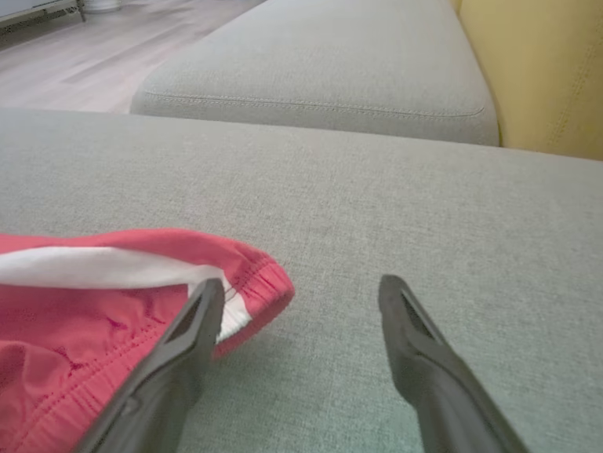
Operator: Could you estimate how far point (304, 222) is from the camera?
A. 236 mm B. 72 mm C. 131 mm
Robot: A. 236 mm
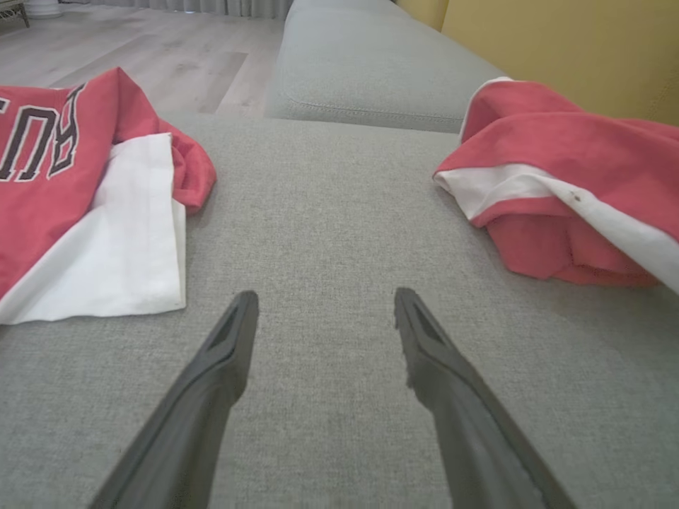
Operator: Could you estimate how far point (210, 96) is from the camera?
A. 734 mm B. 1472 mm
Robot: B. 1472 mm
